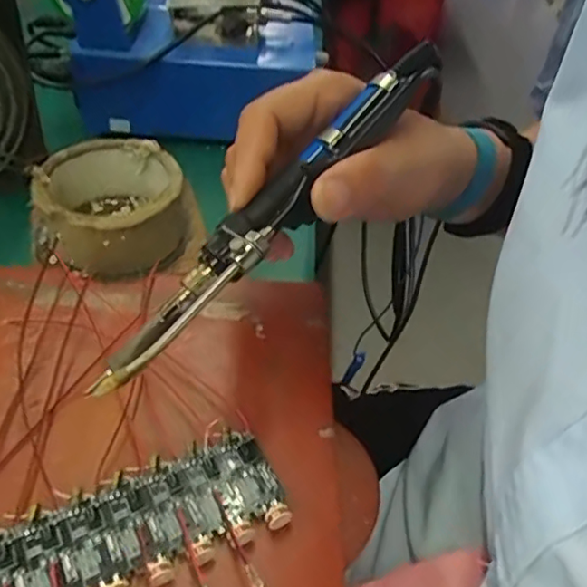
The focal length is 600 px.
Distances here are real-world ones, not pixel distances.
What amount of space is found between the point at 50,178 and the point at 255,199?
0.18 m

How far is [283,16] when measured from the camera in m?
0.46

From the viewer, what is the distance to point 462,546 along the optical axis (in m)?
0.31

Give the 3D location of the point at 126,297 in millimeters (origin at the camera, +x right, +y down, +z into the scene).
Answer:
(-87, 2, 310)

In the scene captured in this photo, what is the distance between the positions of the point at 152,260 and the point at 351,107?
16.9cm

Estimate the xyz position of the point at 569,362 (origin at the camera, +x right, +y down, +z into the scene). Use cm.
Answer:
(10.2, 2.6, 22.2)

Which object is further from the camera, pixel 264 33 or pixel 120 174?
pixel 264 33

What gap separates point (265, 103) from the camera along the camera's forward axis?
0.842 feet

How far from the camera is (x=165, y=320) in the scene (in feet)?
0.76

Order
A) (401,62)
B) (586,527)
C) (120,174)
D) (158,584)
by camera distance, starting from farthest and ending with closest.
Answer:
(120,174)
(401,62)
(158,584)
(586,527)

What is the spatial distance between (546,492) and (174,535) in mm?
137

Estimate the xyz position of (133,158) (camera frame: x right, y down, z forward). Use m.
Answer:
(-0.105, -0.088, 0.393)

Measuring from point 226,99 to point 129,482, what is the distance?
38.1cm

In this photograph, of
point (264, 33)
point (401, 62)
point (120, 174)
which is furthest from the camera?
point (264, 33)

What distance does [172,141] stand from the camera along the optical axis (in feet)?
1.51

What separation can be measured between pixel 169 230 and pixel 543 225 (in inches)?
8.55

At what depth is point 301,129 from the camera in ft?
0.86

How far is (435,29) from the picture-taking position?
59.18 inches

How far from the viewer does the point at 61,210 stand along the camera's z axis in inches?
13.44

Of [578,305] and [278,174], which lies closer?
[578,305]

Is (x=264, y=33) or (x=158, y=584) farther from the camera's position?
(x=264, y=33)

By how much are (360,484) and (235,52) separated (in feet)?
1.07

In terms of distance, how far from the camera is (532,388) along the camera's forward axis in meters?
0.23
